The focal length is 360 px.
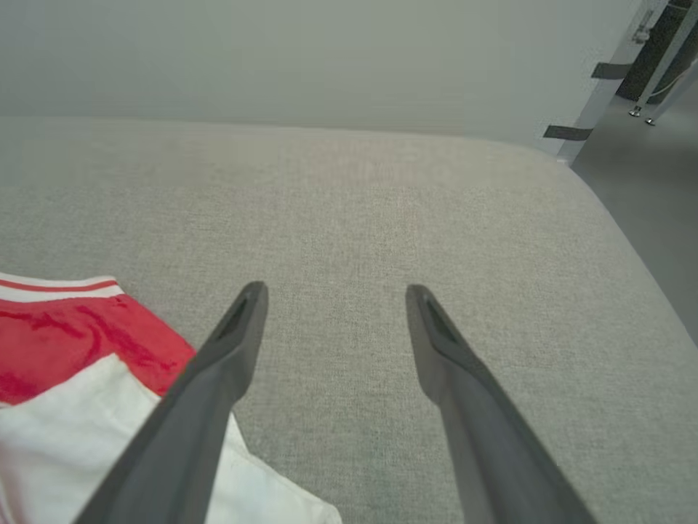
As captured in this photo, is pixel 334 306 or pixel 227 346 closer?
pixel 227 346

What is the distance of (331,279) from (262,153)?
16.2 centimetres

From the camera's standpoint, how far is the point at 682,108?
4.948 feet

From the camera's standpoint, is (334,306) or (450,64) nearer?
(334,306)

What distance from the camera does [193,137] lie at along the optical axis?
0.342 meters

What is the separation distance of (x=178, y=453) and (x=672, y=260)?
118.6 cm

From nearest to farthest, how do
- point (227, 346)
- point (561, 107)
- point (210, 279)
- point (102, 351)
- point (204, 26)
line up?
point (227, 346) < point (102, 351) < point (210, 279) < point (204, 26) < point (561, 107)

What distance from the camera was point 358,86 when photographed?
51.4cm

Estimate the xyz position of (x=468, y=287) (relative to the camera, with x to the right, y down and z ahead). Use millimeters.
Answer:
(78, 17, 243)

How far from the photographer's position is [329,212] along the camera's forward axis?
274mm

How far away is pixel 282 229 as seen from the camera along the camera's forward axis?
25.7 cm

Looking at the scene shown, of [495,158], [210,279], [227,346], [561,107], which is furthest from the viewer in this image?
[561,107]

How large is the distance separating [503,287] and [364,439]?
0.139 metres

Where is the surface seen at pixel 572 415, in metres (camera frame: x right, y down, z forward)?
(0.118, 0.081, 0.195)

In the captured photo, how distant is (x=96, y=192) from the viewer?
10.45 inches

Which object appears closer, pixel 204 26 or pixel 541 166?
pixel 541 166

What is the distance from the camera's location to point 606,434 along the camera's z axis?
190mm

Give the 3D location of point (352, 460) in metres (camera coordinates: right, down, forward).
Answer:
(0.002, 0.094, 0.169)

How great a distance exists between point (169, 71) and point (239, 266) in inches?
17.66

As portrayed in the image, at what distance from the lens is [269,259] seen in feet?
0.776

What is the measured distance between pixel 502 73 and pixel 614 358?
41.8cm

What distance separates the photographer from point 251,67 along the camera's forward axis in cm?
50.2

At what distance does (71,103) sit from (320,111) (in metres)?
0.424
